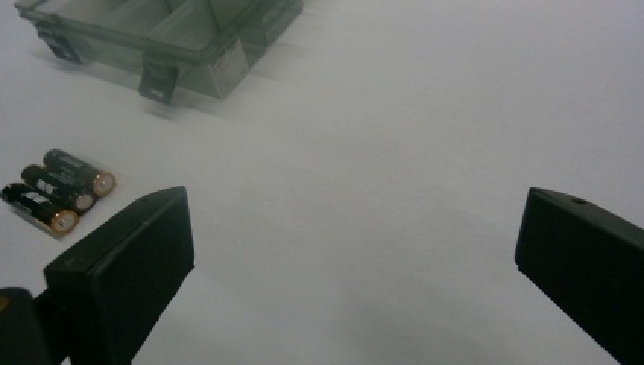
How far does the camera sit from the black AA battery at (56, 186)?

about 19.2 centimetres

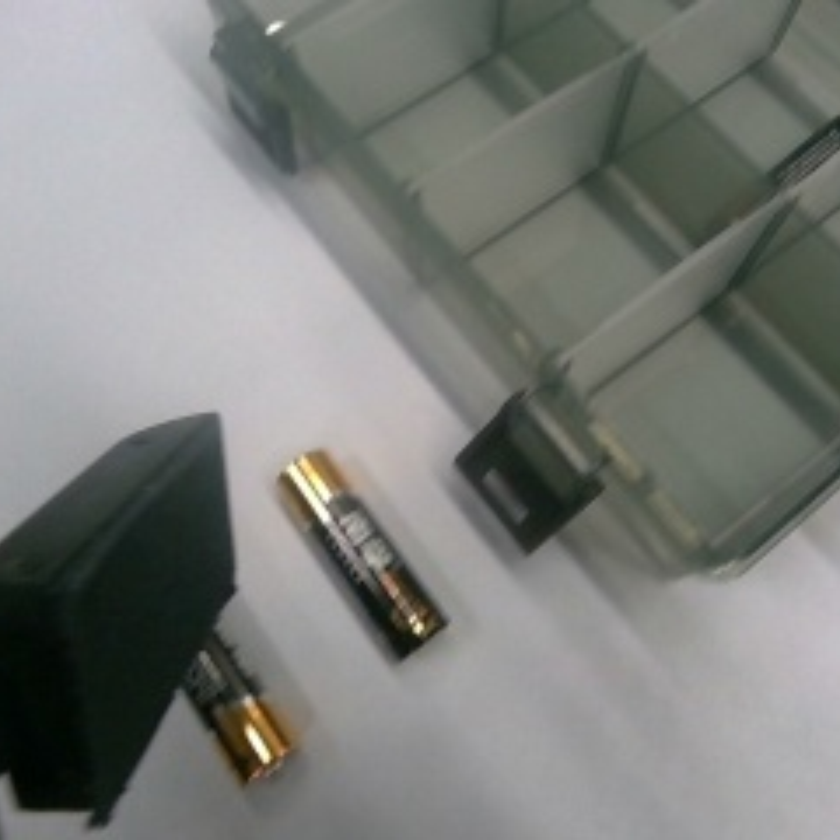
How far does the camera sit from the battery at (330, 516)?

about 17.5 centimetres

